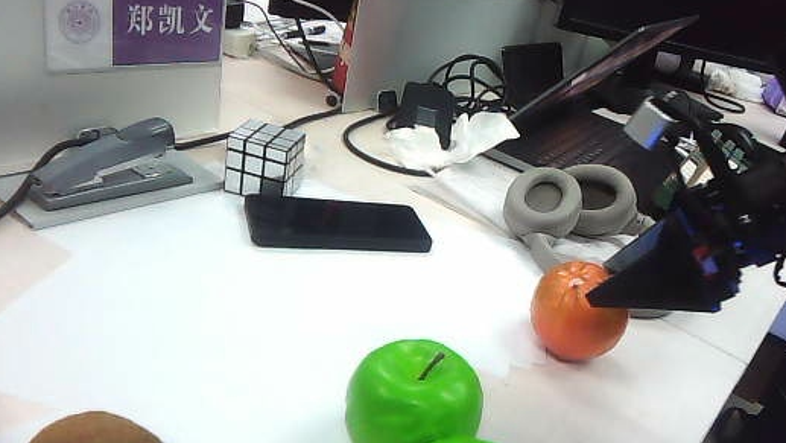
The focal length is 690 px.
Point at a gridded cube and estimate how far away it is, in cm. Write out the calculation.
Pixel: (263, 157)
Endpoints: (225, 155), (302, 165)
Apparent size = sqrt((302 - 225)^2 + (165 - 155)^2) = 78 px
True size ≈ 7.2 cm
Depth = focal length * true size / apparent size = 690 * 7.2 / 78 = 63.7 cm
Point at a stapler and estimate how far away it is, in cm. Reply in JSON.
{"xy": [110, 160], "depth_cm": 58.6}
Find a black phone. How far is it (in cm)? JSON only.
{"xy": [338, 224], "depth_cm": 63.8}
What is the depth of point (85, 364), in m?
0.428
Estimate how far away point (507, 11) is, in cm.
111.4
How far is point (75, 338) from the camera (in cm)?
44.5
